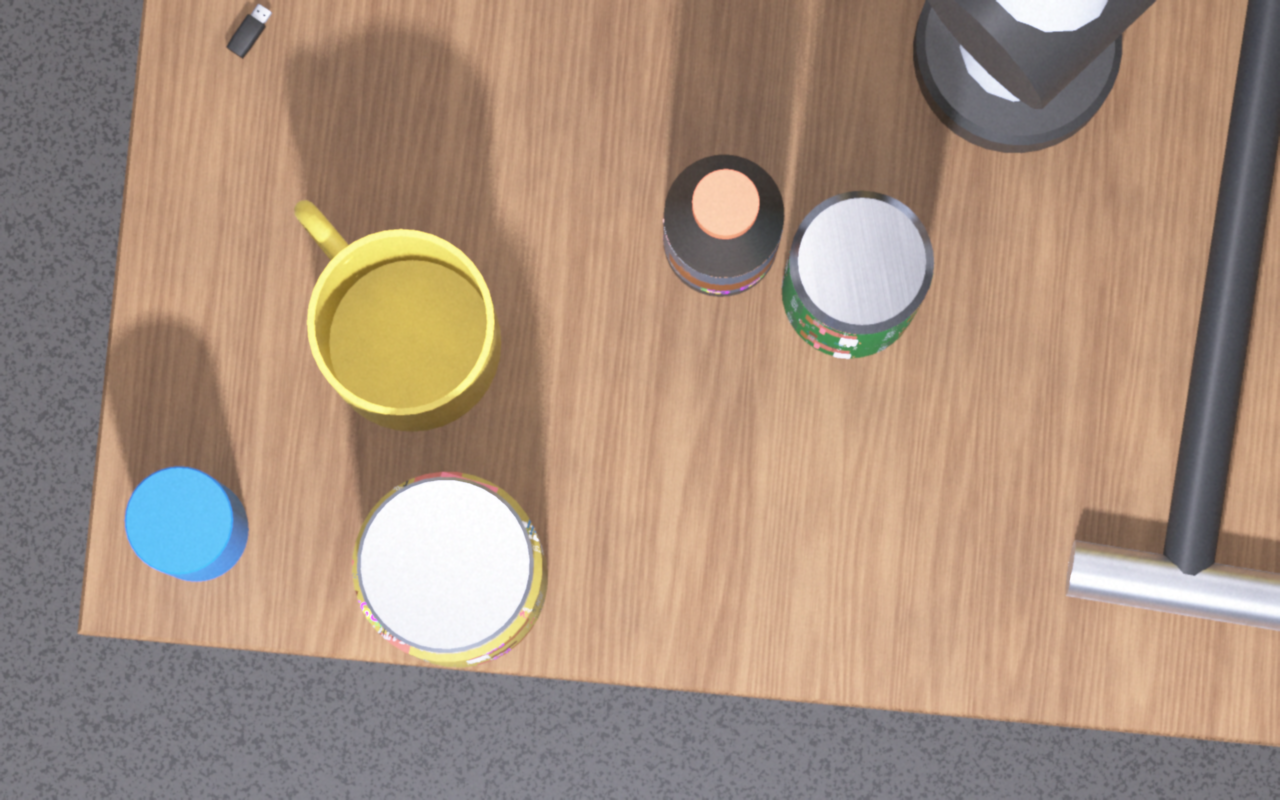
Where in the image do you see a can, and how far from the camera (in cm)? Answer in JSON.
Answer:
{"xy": [856, 274], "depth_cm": 191.7}

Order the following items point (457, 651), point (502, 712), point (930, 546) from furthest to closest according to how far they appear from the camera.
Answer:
point (502, 712)
point (930, 546)
point (457, 651)

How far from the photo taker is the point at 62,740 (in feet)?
9.601

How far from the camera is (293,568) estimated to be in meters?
2.029

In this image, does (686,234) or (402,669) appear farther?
(402,669)

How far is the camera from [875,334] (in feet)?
6.315

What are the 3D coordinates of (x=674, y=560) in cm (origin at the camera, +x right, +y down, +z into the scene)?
(1.7, 7.7, 202.9)

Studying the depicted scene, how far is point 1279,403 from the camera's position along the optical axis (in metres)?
2.034

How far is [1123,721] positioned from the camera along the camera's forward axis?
6.632 feet

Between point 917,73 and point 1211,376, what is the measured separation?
0.203 m

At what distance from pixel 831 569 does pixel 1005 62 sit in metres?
0.298

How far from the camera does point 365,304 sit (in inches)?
80.14

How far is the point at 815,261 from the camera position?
6.293 feet

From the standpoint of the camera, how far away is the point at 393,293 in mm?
2036

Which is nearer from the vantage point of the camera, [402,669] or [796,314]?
[796,314]

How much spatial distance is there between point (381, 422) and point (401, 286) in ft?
0.239

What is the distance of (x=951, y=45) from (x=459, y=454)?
307 mm

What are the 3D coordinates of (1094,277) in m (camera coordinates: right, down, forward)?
(0.220, -0.059, 2.040)

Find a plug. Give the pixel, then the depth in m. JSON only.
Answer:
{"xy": [249, 31], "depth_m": 2.044}
